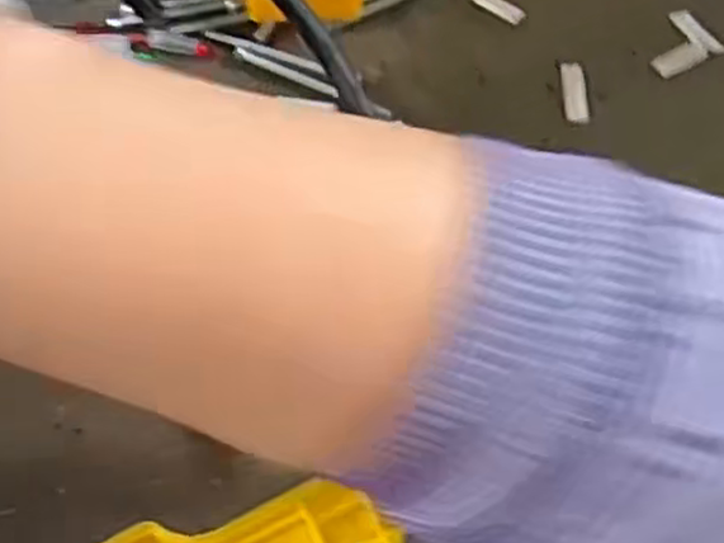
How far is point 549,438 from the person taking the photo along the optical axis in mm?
139

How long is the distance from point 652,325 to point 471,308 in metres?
0.027

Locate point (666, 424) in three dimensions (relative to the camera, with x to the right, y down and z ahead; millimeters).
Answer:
(44, 22, 137)

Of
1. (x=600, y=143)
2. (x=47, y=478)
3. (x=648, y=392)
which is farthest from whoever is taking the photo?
(x=600, y=143)

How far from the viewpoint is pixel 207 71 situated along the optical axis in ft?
1.066

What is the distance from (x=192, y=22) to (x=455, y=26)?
0.102m

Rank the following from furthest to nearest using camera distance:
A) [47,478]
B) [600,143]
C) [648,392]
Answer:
[600,143] → [47,478] → [648,392]

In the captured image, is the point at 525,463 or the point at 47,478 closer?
the point at 525,463

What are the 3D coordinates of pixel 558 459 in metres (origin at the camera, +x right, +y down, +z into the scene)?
(0.029, 0.029, 0.140)

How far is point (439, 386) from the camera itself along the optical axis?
0.138 meters

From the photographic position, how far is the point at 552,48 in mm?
344

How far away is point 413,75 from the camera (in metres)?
0.338

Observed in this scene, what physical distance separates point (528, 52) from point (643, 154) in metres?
0.057

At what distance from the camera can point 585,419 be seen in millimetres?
138

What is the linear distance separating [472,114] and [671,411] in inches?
8.31

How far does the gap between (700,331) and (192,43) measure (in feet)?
0.795

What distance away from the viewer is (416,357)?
0.450 ft

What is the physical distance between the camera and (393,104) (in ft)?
1.091

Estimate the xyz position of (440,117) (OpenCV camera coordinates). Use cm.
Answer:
(2.8, -5.7, 33.2)

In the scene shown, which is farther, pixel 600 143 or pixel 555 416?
pixel 600 143

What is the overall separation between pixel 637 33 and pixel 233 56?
0.154 m

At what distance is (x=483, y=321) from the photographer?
13.6cm

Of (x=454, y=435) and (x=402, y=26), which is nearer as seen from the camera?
(x=454, y=435)
